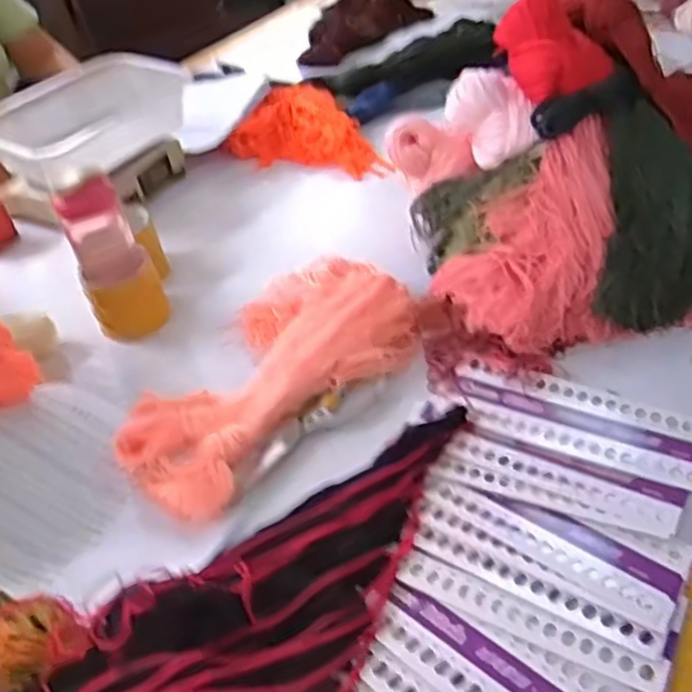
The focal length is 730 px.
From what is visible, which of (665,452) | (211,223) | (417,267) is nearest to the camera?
(665,452)

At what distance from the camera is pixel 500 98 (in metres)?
0.76

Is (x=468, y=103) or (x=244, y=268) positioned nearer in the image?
(x=468, y=103)

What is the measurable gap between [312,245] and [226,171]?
243 mm

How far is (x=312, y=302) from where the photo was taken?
0.79 meters

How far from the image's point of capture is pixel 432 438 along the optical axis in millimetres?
668

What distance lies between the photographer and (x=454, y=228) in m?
0.79

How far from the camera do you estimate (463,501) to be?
620 mm

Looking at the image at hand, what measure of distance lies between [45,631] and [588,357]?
547mm

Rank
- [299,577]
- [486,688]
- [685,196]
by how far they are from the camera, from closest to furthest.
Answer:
[486,688], [299,577], [685,196]

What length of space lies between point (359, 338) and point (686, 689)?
0.40 meters

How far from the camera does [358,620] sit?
1.803ft

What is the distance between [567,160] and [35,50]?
1174 mm

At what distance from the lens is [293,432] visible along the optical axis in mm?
700

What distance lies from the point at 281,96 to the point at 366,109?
0.528 feet

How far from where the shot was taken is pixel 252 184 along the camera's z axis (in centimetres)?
111.9

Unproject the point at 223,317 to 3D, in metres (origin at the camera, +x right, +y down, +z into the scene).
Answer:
(-0.149, -0.035, 0.885)

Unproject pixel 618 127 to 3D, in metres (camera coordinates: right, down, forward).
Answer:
(0.277, -0.222, 0.744)

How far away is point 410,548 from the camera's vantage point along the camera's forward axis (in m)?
0.59

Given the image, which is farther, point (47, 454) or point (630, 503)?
point (47, 454)

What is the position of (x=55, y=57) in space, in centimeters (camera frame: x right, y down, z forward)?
(-58.3, -57.9, 146.5)

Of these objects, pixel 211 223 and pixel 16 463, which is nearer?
pixel 16 463

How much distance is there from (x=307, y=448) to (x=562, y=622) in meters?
0.27
